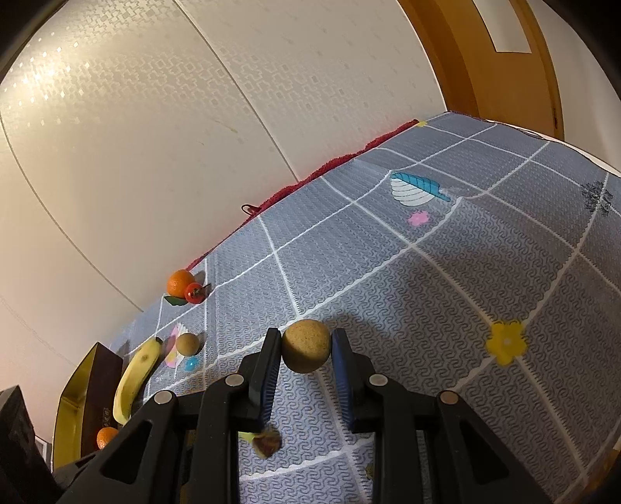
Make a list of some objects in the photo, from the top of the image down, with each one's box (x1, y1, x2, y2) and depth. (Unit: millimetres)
red tomato: [185, 282, 206, 304]; 266 mm
yellow banana: [113, 337, 162, 425]; 218 mm

